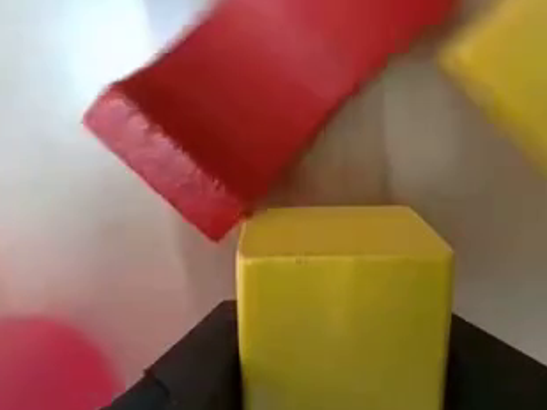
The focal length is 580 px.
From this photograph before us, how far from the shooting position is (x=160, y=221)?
0.12 metres

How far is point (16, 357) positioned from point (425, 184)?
9.8 cm

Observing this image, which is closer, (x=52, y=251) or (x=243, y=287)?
(x=243, y=287)

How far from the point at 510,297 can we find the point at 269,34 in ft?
0.25

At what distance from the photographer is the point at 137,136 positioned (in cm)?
9.0

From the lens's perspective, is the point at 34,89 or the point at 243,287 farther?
the point at 34,89

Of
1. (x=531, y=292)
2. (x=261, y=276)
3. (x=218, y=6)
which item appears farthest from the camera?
(x=531, y=292)

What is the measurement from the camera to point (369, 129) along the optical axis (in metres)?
0.12

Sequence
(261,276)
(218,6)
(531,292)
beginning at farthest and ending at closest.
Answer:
(531,292) → (218,6) → (261,276)

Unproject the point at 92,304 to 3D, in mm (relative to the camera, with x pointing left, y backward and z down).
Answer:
(42, -131, 23)

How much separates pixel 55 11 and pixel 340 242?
0.08 m

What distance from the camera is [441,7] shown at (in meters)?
0.10

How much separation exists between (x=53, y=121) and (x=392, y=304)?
0.270 ft

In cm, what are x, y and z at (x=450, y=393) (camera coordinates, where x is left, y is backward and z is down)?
(-2.5, -8.0, 2.7)

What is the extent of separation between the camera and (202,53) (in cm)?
10.1

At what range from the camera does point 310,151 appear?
4.67 inches

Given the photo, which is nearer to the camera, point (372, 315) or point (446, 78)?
point (372, 315)

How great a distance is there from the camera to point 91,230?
12.7 cm

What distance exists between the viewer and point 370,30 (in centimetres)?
9.8

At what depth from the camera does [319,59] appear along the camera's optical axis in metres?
0.10

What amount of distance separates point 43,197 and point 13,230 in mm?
11

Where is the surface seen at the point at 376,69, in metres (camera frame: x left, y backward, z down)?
(-0.018, -0.103, -0.024)
